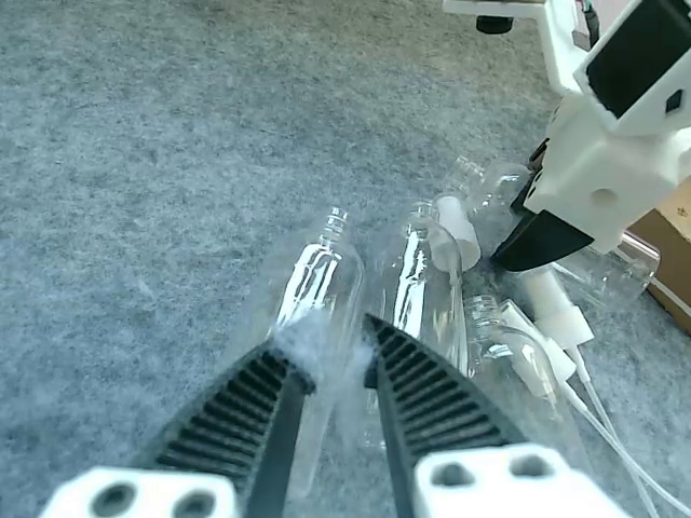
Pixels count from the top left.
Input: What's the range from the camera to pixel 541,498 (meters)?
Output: I'd estimate 0.070 m.
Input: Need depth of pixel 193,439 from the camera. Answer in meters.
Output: 0.092 m.
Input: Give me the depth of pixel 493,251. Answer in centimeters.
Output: The camera is 25.6 cm from pixel 493,251.
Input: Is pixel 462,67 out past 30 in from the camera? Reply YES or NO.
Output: NO
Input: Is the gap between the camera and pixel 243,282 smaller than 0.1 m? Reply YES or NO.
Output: NO
